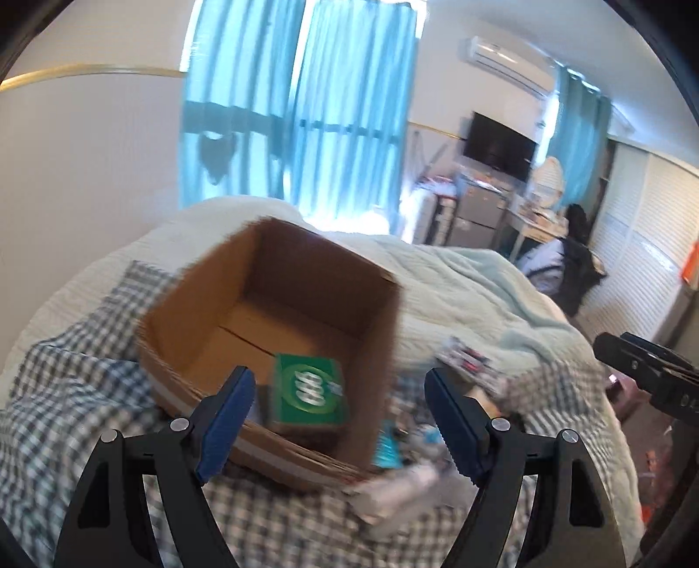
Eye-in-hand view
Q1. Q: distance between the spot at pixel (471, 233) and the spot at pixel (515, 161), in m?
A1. 0.895 meters

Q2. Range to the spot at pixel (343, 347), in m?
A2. 0.438 meters

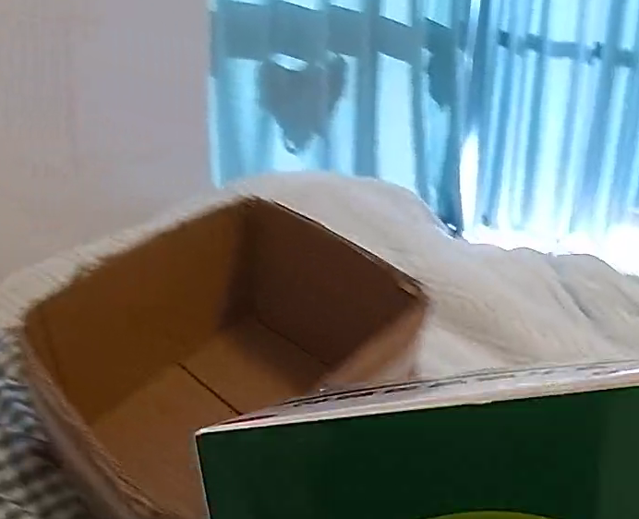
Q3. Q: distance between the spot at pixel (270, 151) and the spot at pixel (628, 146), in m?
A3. 1.588 meters

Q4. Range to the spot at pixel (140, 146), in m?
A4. 0.987 meters

